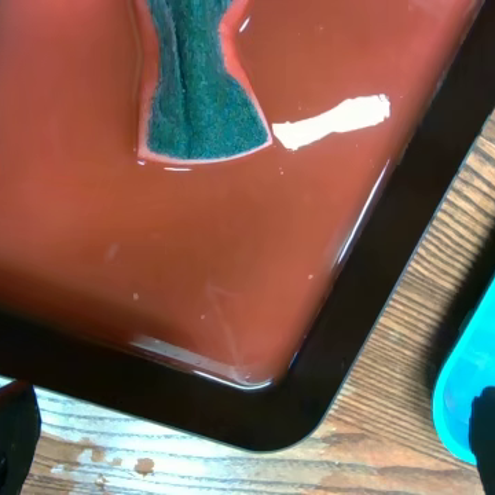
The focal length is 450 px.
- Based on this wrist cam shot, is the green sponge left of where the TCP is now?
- Yep.
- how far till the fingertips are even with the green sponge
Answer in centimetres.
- 9.2 cm.
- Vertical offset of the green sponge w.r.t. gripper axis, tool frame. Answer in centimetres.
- 4.7 cm up.
